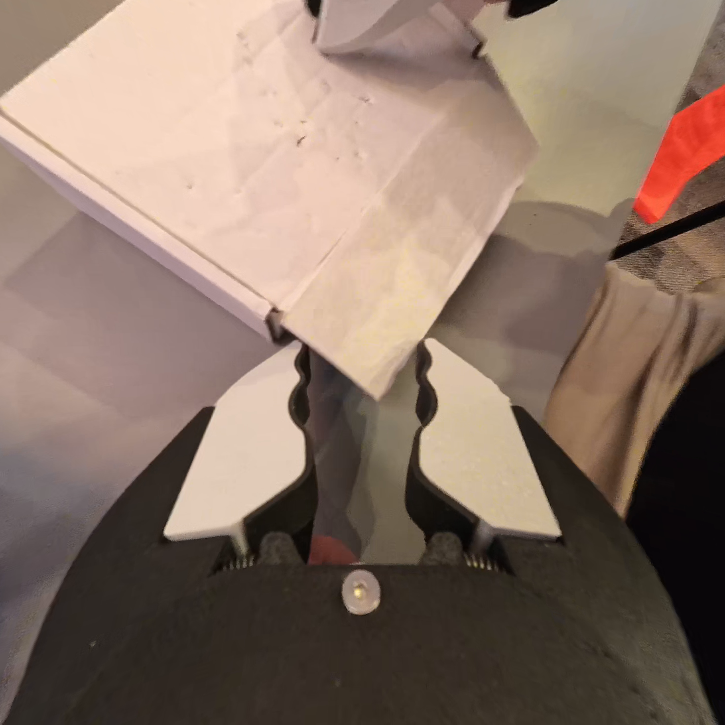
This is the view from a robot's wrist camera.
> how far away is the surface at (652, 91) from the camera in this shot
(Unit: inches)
9.6
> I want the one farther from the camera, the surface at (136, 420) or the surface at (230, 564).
surface at (136, 420)
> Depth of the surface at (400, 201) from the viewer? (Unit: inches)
5.1
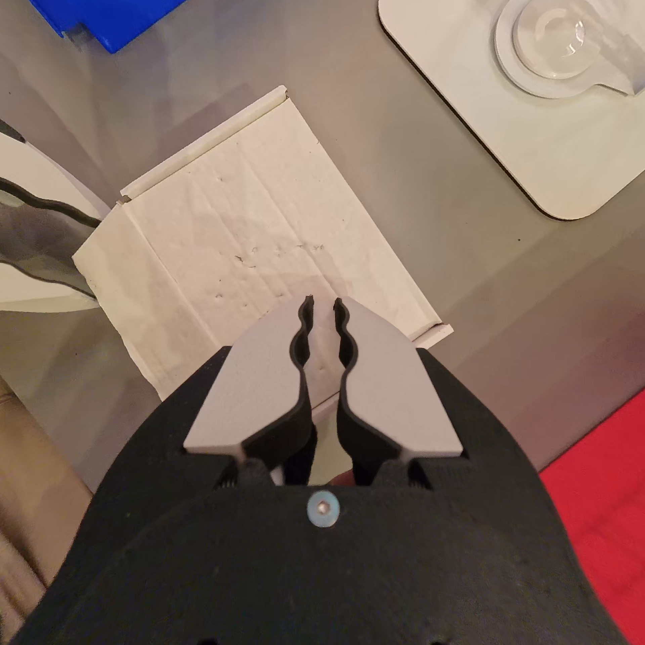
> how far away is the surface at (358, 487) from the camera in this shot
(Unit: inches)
2.1
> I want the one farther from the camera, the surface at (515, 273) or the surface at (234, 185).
surface at (515, 273)
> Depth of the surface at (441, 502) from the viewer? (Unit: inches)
2.0
